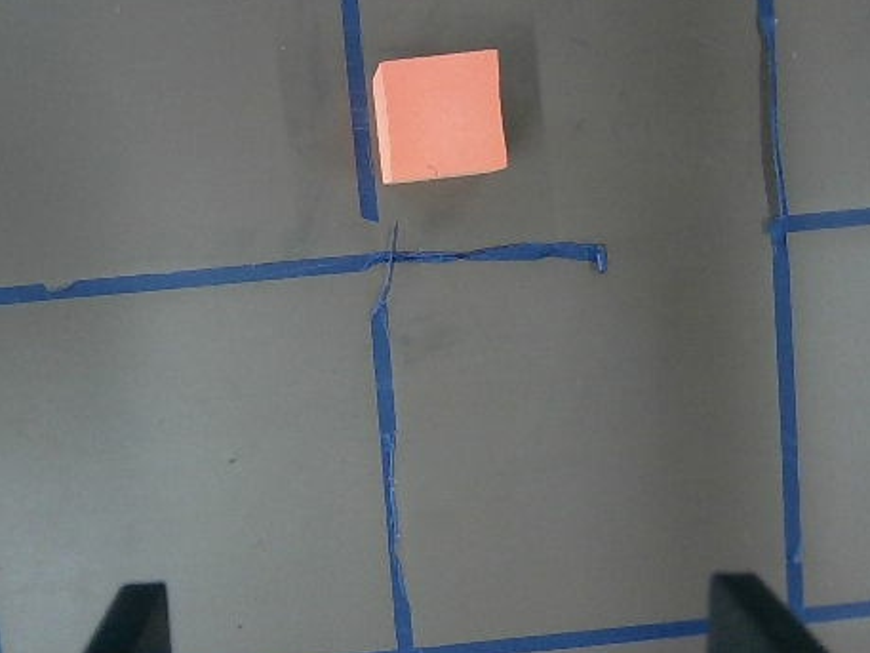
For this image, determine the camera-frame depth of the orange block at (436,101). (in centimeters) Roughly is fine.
About 45 centimeters
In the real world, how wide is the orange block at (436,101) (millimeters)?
About 62 millimeters
